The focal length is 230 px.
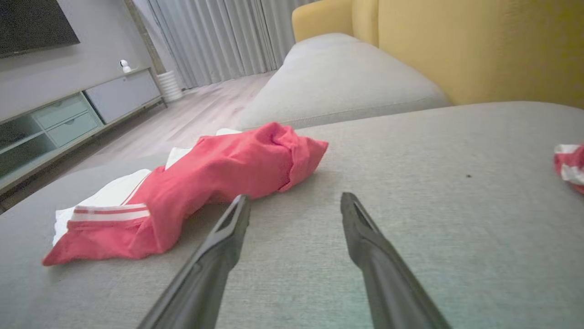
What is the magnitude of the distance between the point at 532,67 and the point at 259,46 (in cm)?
346.4

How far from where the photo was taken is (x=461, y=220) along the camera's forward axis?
17.0 centimetres

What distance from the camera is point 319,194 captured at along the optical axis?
224 mm

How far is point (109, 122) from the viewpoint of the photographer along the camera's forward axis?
204.4 centimetres

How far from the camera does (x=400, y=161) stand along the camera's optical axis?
243 millimetres

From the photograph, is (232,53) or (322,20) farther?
(232,53)

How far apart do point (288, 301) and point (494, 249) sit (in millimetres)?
143

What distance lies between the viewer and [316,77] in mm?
707

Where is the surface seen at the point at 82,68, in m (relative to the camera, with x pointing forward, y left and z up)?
(2.108, 2.063, 1.118)

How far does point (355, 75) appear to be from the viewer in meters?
0.65

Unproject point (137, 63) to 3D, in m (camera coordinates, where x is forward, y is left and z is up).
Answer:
(2.765, 1.953, 1.503)

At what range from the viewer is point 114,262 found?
0.696ft

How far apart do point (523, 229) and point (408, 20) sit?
3.010ft

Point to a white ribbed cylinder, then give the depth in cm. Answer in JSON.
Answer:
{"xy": [169, 85], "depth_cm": 294.3}

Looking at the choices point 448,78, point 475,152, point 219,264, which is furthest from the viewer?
point 448,78

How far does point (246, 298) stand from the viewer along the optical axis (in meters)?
0.16

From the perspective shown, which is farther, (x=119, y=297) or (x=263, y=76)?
(x=263, y=76)

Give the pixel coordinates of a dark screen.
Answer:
[31, 23]

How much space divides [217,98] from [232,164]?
8.808 ft
